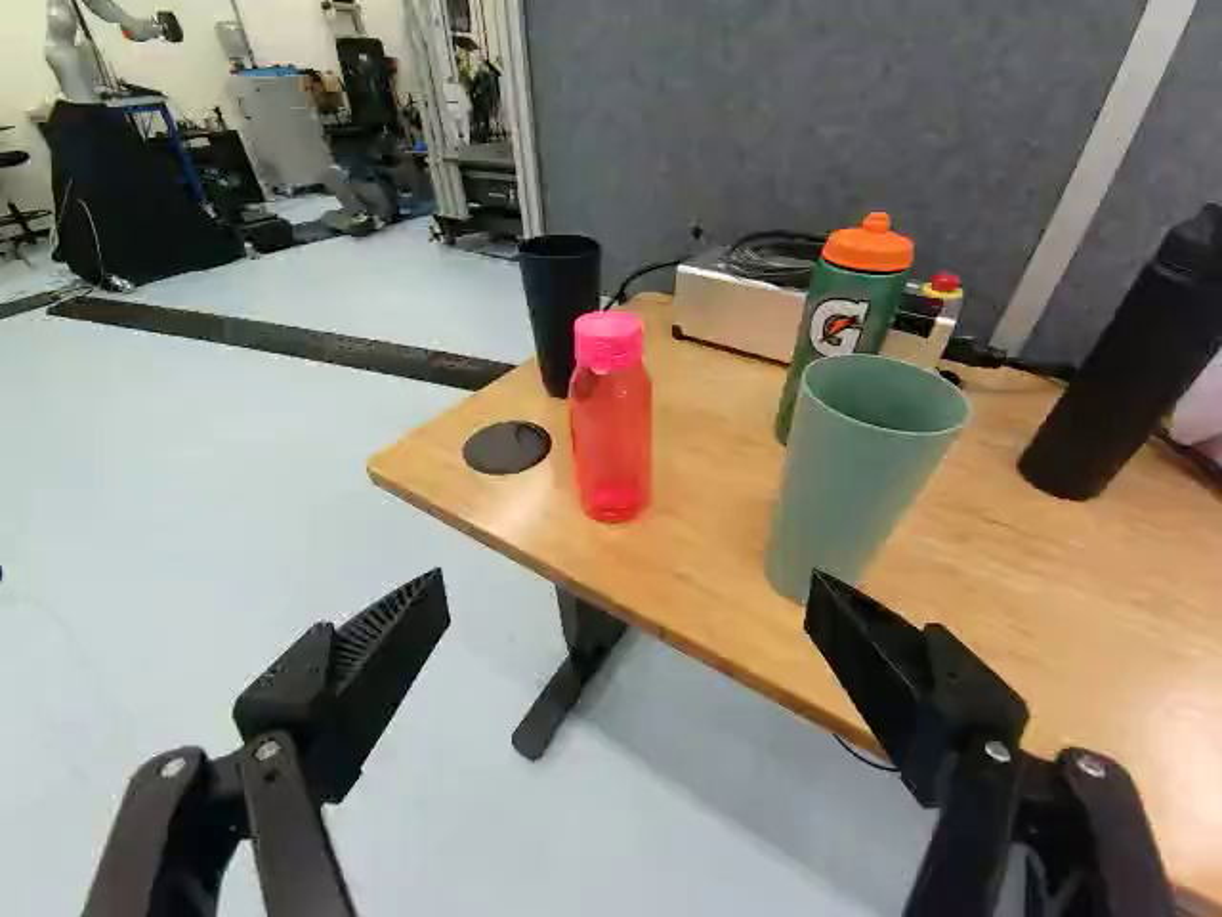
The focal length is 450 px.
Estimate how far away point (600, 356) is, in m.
0.307
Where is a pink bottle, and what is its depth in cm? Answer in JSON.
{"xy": [608, 390], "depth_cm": 32.2}
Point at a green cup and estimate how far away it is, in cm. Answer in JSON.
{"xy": [842, 440], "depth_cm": 24.1}
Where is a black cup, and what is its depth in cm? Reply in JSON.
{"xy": [562, 266], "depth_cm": 44.6}
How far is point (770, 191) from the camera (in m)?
0.686
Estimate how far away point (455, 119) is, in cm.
305.0
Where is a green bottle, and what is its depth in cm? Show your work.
Pixel: (863, 266)
Opposite edges: (802, 317), (880, 343)
Size in pixels = √((880 − 802)² + (343 − 317)²) = 82 px
Actual size ≈ 6.9 cm
Depth = focal length × actual size / size in pixels = 450 × 6.9 / 82 = 37.9 cm
